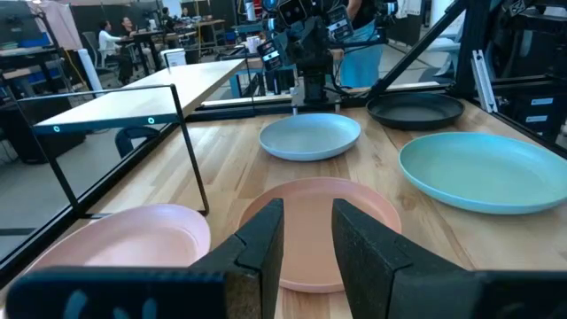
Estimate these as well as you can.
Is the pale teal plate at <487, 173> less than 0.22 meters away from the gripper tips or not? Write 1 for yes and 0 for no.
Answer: 0
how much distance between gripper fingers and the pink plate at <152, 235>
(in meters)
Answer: approx 0.33 meters
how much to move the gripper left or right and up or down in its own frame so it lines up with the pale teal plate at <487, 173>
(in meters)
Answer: It's 0.28 meters to the right and 0.10 meters down in the gripper's frame.
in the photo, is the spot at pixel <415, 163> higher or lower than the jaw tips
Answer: In the photo, the spot at pixel <415, 163> appears higher than the jaw tips.
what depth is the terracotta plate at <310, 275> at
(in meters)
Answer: Close to 0.29 meters.
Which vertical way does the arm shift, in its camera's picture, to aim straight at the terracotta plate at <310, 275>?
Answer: The gripper should go down.
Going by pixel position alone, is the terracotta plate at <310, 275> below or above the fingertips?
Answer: The terracotta plate at <310, 275> appears below the fingertips in the photo.
